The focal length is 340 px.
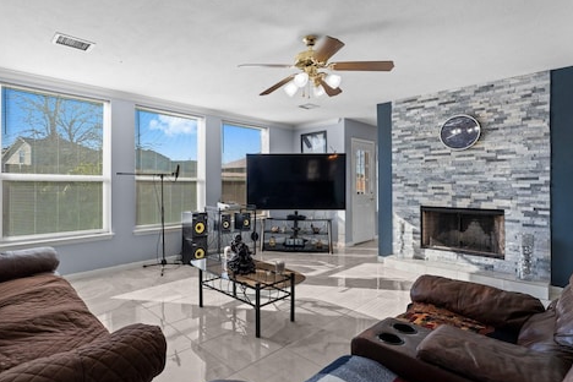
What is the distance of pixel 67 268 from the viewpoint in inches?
150

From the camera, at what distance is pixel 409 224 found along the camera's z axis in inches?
197

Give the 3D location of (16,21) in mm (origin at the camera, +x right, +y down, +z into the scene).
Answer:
(-2000, -1255, 2240)

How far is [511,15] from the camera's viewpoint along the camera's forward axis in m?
2.57

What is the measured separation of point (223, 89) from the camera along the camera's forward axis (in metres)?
4.21

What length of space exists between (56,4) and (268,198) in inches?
158

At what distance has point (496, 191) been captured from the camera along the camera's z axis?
431cm

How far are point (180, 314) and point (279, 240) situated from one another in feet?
11.0

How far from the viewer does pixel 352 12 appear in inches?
94.2

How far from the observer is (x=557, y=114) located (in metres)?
3.92

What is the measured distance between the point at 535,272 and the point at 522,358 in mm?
3328

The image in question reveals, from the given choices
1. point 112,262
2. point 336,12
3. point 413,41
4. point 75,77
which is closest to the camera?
point 336,12

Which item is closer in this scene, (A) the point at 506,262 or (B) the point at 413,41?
(B) the point at 413,41

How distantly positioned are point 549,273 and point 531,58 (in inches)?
90.1

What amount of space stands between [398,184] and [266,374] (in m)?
3.60

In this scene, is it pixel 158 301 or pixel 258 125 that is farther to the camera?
pixel 258 125

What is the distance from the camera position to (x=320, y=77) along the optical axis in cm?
284

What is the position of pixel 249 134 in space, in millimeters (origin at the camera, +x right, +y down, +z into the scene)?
(-737, -1085, 6305)

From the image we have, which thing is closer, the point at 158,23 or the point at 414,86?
the point at 158,23

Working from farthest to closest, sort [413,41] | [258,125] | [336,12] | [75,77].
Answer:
[258,125]
[75,77]
[413,41]
[336,12]

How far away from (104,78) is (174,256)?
2.64 metres

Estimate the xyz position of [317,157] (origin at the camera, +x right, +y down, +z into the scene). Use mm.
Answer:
(488, -570, 5705)

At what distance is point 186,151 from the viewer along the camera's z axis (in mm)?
5168
